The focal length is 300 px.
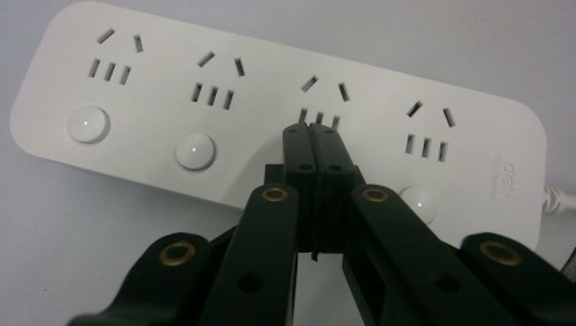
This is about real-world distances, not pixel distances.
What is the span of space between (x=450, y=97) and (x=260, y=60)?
77 mm

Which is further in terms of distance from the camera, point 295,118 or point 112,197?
point 112,197

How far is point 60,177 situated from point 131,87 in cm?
6.4

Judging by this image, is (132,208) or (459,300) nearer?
(459,300)

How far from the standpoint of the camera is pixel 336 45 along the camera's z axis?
0.15 metres

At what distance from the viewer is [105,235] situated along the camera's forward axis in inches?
5.27

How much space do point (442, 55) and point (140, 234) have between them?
0.17 metres

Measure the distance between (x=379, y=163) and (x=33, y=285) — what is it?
0.518ft

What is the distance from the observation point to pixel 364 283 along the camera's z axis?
0.237ft

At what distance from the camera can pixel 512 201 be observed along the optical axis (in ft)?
0.36

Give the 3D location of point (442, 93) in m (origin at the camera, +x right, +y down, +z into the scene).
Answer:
(0.061, -0.028, 0.117)

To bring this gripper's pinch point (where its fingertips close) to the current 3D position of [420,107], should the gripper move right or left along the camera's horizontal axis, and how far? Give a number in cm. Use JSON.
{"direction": "right", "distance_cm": 4.2}

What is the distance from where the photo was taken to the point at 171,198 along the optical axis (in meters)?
0.14

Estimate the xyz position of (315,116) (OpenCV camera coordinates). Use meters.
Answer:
(0.011, -0.018, 0.114)

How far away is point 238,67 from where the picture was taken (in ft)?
0.39

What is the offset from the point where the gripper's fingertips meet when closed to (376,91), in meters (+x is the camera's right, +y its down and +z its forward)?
(0.025, -0.030, 0.005)

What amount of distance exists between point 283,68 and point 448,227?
8.7 centimetres

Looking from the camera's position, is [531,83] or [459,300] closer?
[459,300]

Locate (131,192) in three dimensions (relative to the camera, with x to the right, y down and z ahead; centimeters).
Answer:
(-7.4, 1.4, 13.8)

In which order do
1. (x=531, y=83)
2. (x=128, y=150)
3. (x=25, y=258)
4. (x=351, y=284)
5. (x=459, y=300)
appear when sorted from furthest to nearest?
(x=531, y=83), (x=25, y=258), (x=128, y=150), (x=351, y=284), (x=459, y=300)

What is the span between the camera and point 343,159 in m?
0.09

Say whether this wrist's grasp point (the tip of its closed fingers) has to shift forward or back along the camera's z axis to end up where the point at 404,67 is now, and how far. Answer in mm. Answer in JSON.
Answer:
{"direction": "forward", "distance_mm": 41}

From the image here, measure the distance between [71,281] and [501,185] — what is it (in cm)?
18.4

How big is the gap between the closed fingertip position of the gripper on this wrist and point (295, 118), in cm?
2.0

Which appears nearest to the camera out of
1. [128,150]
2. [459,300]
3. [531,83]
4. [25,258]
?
[459,300]

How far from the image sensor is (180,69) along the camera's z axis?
11.7 centimetres

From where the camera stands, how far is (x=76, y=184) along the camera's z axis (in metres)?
0.14
